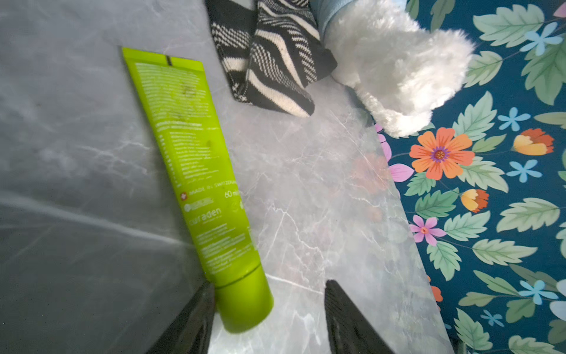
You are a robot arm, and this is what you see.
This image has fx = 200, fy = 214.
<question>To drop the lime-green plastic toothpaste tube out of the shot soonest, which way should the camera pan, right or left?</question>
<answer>Right.</answer>
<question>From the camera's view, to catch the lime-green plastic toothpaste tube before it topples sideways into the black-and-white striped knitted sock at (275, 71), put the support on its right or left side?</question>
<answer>Right.</answer>
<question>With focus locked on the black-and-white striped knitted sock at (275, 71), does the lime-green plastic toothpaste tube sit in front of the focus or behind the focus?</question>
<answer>In front of the focus.</answer>
